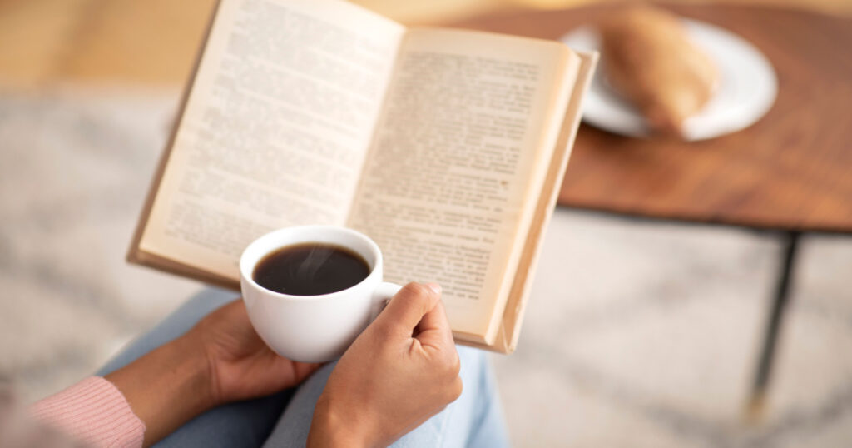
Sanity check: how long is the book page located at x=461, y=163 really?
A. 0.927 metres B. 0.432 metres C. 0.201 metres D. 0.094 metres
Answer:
C
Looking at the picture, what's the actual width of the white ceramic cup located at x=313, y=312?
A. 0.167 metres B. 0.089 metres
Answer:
B
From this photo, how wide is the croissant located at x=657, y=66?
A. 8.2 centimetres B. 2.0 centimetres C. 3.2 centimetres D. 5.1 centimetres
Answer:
A
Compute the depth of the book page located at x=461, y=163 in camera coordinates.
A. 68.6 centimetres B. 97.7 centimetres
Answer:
A
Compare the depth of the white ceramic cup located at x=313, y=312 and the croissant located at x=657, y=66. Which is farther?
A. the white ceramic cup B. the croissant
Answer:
B
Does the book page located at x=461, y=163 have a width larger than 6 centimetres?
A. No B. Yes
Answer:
B
